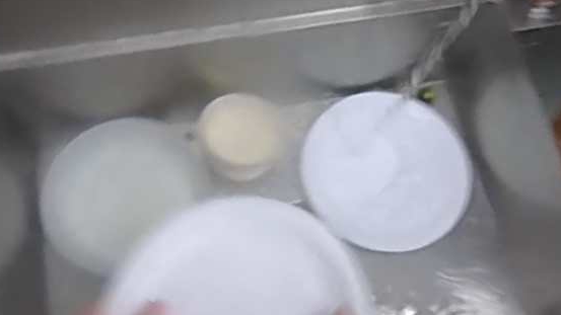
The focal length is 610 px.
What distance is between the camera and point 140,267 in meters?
0.55

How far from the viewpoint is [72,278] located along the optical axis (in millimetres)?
822

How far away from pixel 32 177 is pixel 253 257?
1.250 ft

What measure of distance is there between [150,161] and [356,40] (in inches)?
13.29

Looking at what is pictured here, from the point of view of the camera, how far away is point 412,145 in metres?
0.85

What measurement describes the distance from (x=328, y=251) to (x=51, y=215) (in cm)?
43.2

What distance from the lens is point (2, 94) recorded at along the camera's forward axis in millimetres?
707

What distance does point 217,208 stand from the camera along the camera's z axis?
564 mm

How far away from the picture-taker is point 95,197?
83.1cm

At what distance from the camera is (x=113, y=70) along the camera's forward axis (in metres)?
0.79

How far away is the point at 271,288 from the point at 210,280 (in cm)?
5.6

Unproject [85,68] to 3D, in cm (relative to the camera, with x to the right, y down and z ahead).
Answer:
(-24.7, -11.3, 77.1)

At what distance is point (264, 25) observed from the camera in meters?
0.69

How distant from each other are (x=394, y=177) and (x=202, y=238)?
1.202ft

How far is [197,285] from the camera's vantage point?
546 mm

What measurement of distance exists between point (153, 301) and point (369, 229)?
0.36m

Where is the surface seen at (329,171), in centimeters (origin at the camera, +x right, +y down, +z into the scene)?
(6.7, 2.0, 83.5)

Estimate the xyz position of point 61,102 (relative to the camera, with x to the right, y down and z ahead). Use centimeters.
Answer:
(-27.8, -6.9, 77.1)
